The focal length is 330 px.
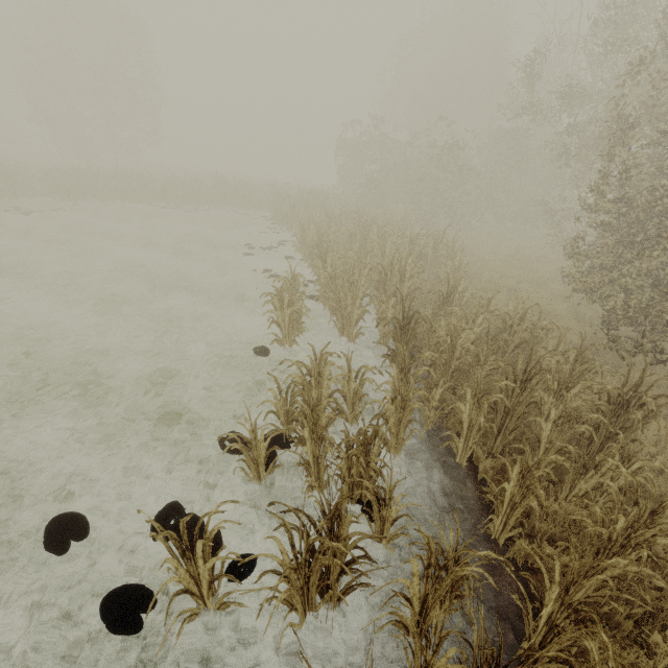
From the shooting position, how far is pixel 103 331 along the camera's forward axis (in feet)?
28.0

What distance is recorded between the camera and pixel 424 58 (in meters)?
29.6

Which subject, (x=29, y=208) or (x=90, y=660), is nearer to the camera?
(x=90, y=660)

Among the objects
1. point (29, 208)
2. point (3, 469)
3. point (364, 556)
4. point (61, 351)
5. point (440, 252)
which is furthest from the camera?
point (29, 208)

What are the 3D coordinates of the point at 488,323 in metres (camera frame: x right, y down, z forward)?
(3.03, -0.21, 6.53)

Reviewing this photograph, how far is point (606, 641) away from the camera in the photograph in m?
2.18

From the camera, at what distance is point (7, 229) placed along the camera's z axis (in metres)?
15.0

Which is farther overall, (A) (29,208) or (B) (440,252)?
(A) (29,208)

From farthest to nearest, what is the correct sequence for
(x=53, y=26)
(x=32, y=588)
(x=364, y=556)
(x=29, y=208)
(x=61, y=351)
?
(x=53, y=26) > (x=29, y=208) > (x=61, y=351) > (x=32, y=588) > (x=364, y=556)

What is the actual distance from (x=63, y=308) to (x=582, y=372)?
1239 cm

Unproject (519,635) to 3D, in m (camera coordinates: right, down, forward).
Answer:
(1.84, 3.00, 3.32)

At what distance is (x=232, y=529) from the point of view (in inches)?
170

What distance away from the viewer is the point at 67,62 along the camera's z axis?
26047 millimetres

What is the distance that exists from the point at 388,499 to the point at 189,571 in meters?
2.01

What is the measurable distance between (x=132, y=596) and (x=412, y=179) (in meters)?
21.2

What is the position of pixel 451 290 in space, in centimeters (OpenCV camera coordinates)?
(292, -108, 831)

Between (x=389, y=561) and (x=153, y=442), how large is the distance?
163 inches

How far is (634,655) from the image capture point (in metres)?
3.12

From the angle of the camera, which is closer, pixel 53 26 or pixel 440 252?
pixel 440 252

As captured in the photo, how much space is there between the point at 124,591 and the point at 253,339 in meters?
5.90

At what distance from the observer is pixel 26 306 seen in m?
9.28

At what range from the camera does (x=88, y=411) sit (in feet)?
20.0
